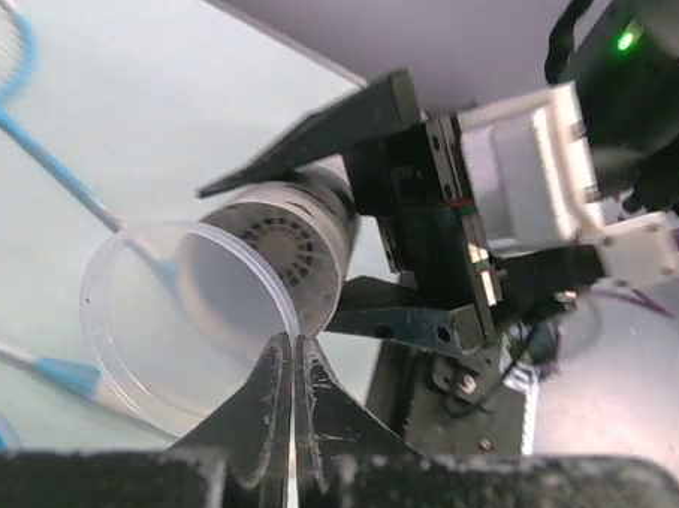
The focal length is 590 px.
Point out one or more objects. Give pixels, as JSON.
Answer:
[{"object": "clear round lid", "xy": [168, 324]}]

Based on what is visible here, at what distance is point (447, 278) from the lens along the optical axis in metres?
0.246

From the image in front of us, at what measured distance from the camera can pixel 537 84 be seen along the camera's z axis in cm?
73.6

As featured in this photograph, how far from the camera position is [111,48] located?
0.581 m

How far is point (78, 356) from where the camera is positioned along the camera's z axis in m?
0.423

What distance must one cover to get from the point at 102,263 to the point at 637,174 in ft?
0.830

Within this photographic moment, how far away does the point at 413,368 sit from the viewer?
544 mm

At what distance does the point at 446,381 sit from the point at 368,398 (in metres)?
0.078

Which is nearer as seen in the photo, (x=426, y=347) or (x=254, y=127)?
(x=426, y=347)

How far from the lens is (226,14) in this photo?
2.220 feet

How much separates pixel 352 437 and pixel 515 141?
12.0 cm

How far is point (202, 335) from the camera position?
0.790 feet

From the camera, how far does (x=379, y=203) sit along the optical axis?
28.0 cm

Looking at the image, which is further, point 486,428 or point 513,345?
point 513,345

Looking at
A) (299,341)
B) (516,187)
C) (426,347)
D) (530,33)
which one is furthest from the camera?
(530,33)

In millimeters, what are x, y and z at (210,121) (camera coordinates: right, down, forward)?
(-131, -134, 587)

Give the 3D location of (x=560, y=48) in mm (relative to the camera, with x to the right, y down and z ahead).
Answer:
(100, -94, 275)

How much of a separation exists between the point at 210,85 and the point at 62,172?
0.193 meters
